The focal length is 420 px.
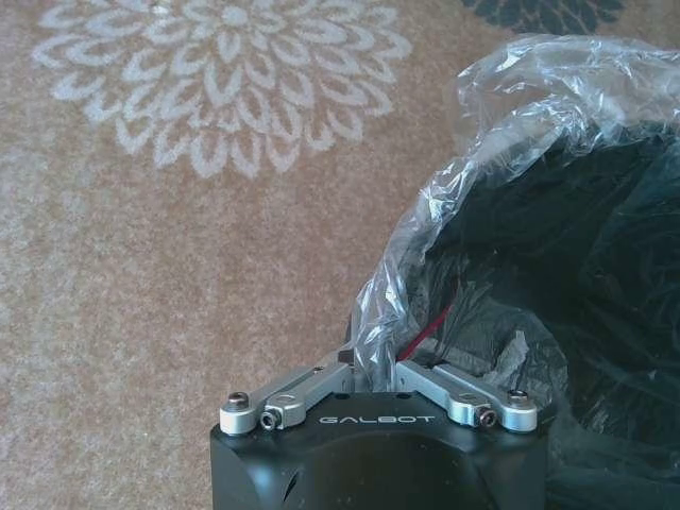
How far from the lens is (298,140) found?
0.49 m

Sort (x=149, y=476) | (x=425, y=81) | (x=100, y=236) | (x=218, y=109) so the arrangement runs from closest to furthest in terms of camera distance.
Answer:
(x=149, y=476) → (x=100, y=236) → (x=218, y=109) → (x=425, y=81)

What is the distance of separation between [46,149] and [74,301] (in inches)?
6.61

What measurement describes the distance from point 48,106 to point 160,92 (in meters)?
0.12

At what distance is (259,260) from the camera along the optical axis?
1.463 feet

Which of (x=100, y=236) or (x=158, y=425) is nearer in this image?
(x=158, y=425)

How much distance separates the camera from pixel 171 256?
16.97 inches

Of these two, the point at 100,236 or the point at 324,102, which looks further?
the point at 324,102

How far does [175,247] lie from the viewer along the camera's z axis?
43.4cm

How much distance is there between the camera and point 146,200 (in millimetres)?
441

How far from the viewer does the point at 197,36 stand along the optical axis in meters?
0.50

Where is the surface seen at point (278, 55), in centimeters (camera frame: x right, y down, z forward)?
(-7.6, -25.2, 51.2)

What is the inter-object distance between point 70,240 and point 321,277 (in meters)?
0.26

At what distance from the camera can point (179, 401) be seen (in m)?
0.40

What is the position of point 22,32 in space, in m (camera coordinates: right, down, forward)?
(-0.354, -0.254, 0.463)

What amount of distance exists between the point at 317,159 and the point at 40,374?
0.35m

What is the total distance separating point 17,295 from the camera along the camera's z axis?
15.64 inches

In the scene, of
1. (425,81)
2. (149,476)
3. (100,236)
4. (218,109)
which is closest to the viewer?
(149,476)

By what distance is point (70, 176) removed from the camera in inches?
17.07

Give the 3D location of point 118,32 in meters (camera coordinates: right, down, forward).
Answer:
(-0.260, -0.266, 0.484)

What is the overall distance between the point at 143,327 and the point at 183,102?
25.6 centimetres

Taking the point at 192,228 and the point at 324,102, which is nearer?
the point at 192,228

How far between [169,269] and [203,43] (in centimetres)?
28.0
